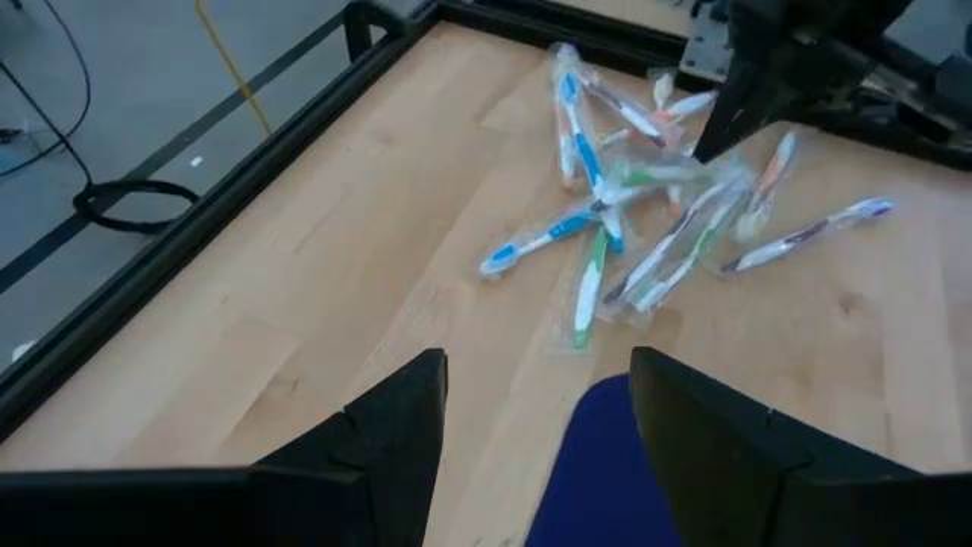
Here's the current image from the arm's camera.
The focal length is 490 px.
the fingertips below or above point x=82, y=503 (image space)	above
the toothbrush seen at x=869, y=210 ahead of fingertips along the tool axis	31.5 centimetres
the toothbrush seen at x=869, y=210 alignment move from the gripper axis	31.3 centimetres to the right, then 3.2 centimetres down
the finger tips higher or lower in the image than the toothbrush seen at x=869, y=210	lower
